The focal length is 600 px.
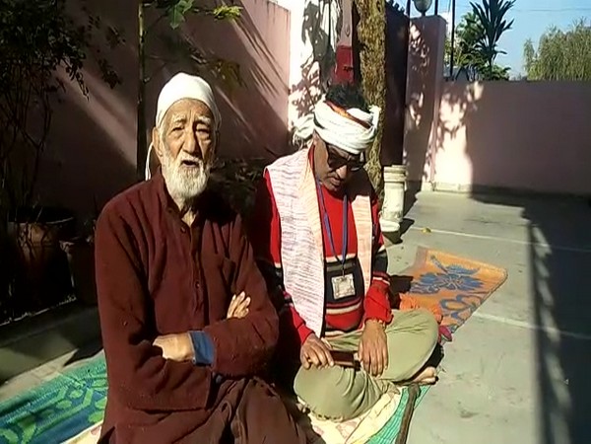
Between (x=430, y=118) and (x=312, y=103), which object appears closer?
(x=312, y=103)

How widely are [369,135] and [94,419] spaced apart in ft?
5.32

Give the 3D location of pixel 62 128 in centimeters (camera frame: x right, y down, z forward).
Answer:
(-157, -63, 408)

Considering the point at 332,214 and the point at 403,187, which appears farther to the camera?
the point at 403,187

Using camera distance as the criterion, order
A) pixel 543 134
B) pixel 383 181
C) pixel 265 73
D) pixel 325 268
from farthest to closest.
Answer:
pixel 543 134
pixel 265 73
pixel 383 181
pixel 325 268

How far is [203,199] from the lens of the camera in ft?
6.84

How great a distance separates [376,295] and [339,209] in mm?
427

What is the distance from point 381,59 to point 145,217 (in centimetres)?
422

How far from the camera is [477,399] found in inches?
112

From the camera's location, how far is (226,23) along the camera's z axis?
614 centimetres

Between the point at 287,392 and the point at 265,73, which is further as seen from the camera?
the point at 265,73

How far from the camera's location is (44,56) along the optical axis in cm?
316

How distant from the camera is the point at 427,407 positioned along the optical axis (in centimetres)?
272

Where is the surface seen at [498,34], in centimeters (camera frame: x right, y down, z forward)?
(382, -353, 1134)

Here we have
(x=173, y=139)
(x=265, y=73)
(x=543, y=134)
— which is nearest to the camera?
(x=173, y=139)

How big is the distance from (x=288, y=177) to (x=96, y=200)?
230 cm

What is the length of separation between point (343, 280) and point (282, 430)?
93cm

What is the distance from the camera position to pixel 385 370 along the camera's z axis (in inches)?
106

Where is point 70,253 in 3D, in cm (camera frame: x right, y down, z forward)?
(-123, 17, 330)

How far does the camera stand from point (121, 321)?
1.79m

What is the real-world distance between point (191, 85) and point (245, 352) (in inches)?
35.3

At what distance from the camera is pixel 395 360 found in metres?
2.70

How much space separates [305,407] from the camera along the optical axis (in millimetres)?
2576
